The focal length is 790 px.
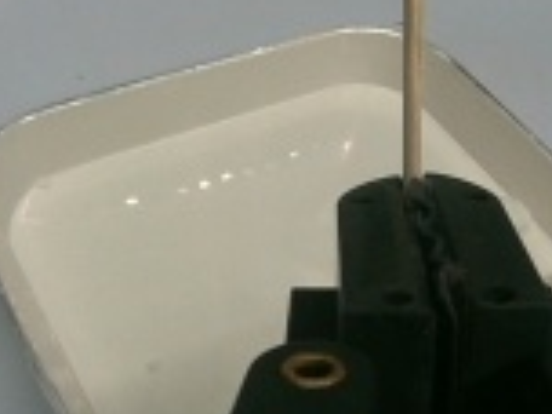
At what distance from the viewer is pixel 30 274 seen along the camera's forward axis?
20.0 centimetres

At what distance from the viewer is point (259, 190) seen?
0.23 metres

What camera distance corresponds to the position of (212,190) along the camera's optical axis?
0.23m

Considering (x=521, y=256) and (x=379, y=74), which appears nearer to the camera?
(x=521, y=256)

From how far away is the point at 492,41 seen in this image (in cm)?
29.1

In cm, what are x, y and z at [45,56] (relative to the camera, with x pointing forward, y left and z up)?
(25.9, 7.3, 4.8)

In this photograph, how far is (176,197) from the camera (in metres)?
0.22

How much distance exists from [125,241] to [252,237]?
34mm

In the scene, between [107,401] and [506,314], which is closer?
[506,314]

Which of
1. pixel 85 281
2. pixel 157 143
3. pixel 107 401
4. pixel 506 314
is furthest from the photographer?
pixel 157 143

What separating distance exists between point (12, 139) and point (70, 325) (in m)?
0.05

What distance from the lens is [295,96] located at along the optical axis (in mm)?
254

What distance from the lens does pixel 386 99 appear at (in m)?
0.26

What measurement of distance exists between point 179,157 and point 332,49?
0.205 feet

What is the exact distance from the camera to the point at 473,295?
0.08m

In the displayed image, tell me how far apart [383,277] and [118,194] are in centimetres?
14.8

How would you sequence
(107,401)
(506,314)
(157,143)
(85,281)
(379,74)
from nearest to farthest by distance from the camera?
(506,314) < (107,401) < (85,281) < (157,143) < (379,74)

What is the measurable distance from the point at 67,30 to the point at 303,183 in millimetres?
100

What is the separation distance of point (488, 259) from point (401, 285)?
0.035ft

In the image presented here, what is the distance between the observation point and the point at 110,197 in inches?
8.65

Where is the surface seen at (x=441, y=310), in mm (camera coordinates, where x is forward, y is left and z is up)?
(80, -17, -11)

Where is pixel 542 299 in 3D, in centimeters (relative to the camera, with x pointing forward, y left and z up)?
(7.7, -2.7, -0.9)

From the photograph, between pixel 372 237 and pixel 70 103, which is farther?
pixel 70 103
